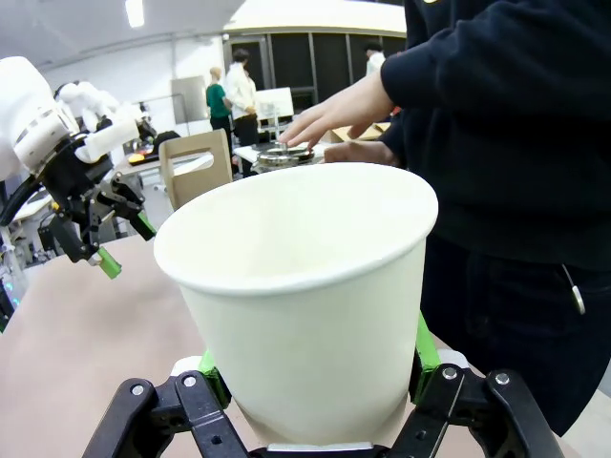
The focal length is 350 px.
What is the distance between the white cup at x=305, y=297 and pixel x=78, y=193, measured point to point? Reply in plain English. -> A straight line from the white cup at x=305, y=297 to pixel x=78, y=193 would be 402 millimetres long.
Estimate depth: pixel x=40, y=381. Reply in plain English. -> Looking through the camera, pixel x=40, y=381 is about 320 millimetres away.
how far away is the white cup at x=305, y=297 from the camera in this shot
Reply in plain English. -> Measured from the camera, the white cup at x=305, y=297 is 68 millimetres away.
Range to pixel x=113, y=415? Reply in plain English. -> The depth of pixel x=113, y=415 is 78 millimetres.
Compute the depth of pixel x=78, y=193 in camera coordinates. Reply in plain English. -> Pixel x=78, y=193 appears at a camera distance of 355 millimetres.
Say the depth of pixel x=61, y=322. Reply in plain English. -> From the lens, pixel x=61, y=322 is about 446 millimetres away.
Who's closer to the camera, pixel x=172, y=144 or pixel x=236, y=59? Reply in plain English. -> In the depth comparison of pixel x=172, y=144 and pixel x=236, y=59, the closer one is pixel x=172, y=144.
